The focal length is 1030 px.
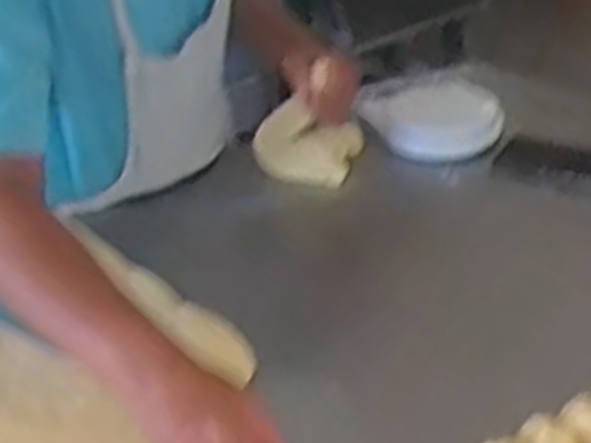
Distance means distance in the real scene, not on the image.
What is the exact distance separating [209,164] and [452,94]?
0.314m

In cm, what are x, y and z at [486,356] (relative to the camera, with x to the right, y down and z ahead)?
(16.2, 11.5, 86.5)

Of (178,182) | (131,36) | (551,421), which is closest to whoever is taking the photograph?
(551,421)

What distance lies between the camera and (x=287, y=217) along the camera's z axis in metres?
1.237

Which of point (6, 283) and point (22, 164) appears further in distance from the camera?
point (6, 283)

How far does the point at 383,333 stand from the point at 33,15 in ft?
1.332

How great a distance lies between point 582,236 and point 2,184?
1.828ft

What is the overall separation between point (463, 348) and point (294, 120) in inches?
17.21

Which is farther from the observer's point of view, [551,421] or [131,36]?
[131,36]

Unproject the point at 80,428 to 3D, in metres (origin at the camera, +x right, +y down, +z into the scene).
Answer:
(-0.174, 0.169, 0.859)

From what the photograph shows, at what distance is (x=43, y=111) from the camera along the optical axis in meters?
0.982

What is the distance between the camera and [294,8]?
2.598 meters

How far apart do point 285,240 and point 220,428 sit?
21.84 inches

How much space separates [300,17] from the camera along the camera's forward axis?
264.2cm

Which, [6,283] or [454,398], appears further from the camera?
[6,283]

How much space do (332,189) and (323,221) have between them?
39 millimetres

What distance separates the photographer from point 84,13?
95.8 cm

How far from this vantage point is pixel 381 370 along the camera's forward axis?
0.828 meters

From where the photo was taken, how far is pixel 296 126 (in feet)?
3.978

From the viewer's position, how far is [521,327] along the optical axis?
2.949 feet

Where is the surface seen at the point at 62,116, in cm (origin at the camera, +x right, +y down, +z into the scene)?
(-22.1, -10.0, 101.4)

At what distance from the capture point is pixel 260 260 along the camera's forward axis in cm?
123.6

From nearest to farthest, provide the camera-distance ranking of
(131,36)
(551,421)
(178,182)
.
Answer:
1. (551,421)
2. (131,36)
3. (178,182)
